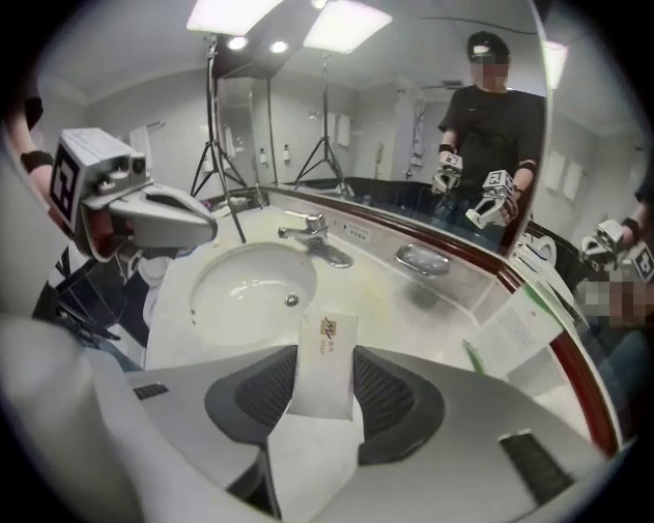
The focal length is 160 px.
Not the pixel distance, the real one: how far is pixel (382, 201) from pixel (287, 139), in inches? roughly 53.6 in
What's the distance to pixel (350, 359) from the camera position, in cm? roughly 9.5 cm
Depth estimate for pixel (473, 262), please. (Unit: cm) roughly 22.9 cm
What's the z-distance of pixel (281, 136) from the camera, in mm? roughly 1283 mm
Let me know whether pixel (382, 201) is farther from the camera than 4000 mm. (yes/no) no
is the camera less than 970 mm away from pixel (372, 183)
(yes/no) no
